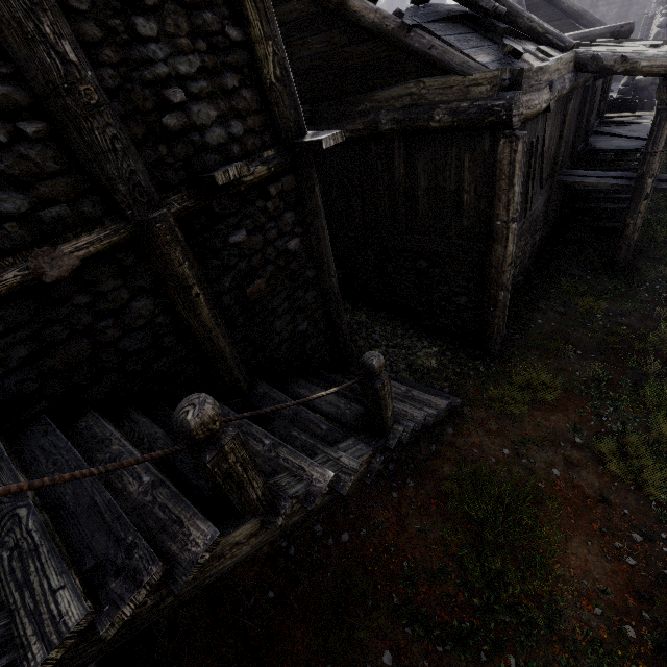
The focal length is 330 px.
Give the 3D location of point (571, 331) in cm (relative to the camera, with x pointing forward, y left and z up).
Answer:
(828, -591, 4)

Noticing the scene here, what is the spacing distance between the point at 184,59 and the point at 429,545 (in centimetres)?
679

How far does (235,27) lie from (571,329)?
9.07 metres

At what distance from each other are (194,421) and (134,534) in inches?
30.9

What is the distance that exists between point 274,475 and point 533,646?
404 cm

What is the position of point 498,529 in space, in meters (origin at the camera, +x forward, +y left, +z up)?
(4.78, -2.37, -2.81)

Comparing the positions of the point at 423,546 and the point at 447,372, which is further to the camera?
the point at 447,372

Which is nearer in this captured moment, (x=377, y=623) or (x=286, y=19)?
(x=377, y=623)

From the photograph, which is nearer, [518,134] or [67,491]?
[67,491]

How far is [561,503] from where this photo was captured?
535 centimetres

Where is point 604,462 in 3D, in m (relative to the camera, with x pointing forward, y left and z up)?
(5.73, -4.66, -2.21)

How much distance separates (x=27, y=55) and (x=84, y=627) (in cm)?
384

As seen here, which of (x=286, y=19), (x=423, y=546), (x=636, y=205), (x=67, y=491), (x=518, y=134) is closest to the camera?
(x=67, y=491)

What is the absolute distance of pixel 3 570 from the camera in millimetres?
1838

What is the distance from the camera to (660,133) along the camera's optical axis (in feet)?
26.2

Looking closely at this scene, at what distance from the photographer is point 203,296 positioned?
13.2 ft

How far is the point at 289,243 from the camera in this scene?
5.07 metres

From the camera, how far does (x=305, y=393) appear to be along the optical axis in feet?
17.8

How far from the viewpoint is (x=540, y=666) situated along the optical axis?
400 cm

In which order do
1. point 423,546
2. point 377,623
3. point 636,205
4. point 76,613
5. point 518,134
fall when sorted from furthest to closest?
1. point 636,205
2. point 518,134
3. point 423,546
4. point 377,623
5. point 76,613

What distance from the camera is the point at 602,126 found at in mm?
14109

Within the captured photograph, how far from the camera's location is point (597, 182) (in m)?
9.27

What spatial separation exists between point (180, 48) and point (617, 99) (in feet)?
76.9
